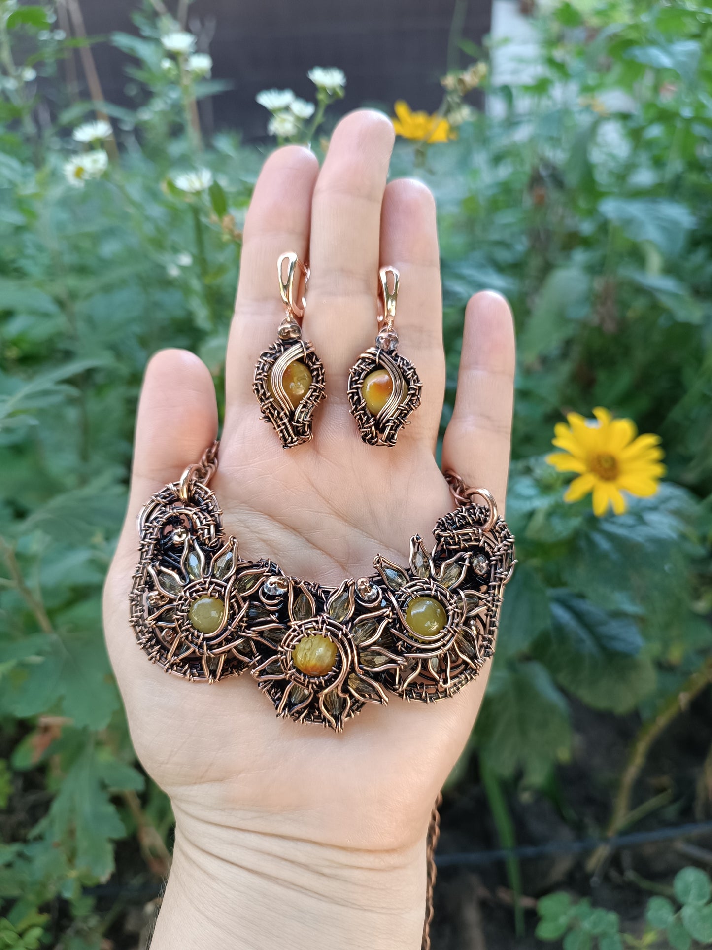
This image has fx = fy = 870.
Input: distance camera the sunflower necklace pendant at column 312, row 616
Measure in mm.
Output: Somewhere near 217 mm.
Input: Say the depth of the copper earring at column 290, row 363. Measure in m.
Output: Depth: 0.232 m.
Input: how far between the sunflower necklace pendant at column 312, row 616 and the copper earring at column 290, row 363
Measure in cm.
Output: Best guess: 6.7 cm.
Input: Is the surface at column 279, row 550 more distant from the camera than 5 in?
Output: yes
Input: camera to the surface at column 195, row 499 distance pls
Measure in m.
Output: 0.228 m.
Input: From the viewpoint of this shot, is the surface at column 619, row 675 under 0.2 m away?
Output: no
